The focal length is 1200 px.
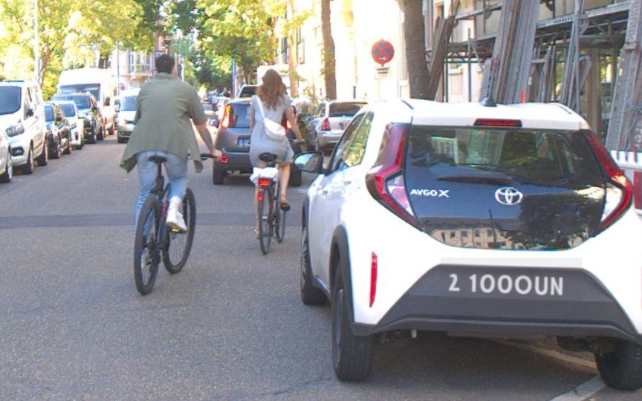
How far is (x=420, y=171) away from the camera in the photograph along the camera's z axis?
646 centimetres

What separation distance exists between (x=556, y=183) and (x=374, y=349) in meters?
1.25

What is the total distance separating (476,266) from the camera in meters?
6.32

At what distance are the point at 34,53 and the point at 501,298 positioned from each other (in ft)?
197

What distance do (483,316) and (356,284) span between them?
2.21 feet

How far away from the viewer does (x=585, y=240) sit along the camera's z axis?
250 inches

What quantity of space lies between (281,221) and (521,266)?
20.6ft

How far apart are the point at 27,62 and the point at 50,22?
18.6ft

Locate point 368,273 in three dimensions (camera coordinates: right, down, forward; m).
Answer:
(0.24, 0.36, 6.41)

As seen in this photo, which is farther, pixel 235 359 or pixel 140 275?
pixel 140 275

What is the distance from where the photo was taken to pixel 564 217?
6.42 meters

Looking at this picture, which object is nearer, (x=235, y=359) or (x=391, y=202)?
(x=391, y=202)

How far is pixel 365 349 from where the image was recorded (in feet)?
21.0

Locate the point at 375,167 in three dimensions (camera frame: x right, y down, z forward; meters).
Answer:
(0.30, -0.18, 6.76)

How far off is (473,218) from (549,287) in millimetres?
509

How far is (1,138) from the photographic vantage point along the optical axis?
22.1m

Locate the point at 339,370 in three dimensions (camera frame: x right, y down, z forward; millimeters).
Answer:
(102, 927, 7035)

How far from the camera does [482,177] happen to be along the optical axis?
644cm

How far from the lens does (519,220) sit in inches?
251

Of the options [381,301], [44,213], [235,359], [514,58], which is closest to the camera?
[381,301]

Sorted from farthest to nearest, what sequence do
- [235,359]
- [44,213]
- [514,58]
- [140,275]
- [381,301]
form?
[514,58] > [44,213] > [140,275] > [235,359] > [381,301]

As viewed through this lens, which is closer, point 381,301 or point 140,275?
point 381,301

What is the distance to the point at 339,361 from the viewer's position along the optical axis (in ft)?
23.3
